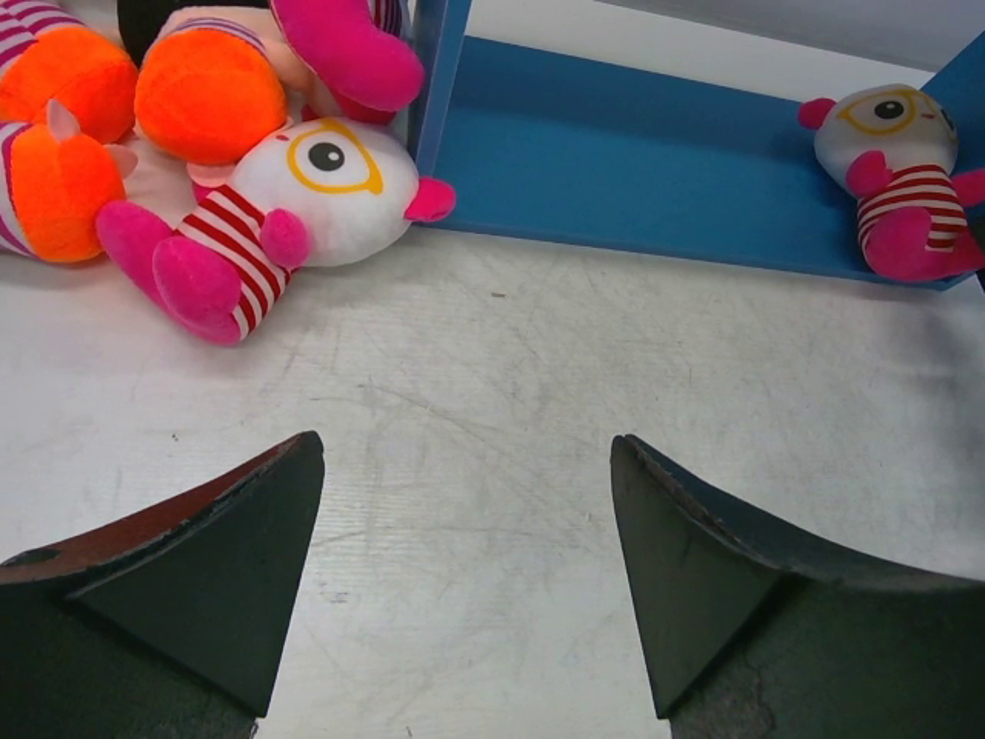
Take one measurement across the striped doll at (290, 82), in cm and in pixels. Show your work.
Real size ≈ 16.4 cm
Endpoints: (139, 82), (422, 82)
Apparent size = 422 - 139 = 283 px
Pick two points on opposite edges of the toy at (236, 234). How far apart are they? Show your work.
Real size ≈ 17.4 cm
Endpoints: (143, 292), (394, 138)
Apparent size = √((394 - 143)² + (292 - 138)²) = 294 px
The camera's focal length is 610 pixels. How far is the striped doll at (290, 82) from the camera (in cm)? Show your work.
Depth = focal length · real size / apparent size = 610 · 16.4 / 283 = 35.3 cm
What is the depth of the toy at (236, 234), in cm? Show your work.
Depth = focal length · real size / apparent size = 610 · 17.4 / 294 = 36.1 cm
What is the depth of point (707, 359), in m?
0.47
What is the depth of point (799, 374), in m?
0.48
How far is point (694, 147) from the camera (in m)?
0.54
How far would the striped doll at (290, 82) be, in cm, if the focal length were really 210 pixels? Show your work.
Depth = focal length · real size / apparent size = 210 · 16.4 / 283 = 12.2 cm
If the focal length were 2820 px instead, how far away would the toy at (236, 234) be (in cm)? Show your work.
Depth = focal length · real size / apparent size = 2820 · 17.4 / 294 = 166.9 cm
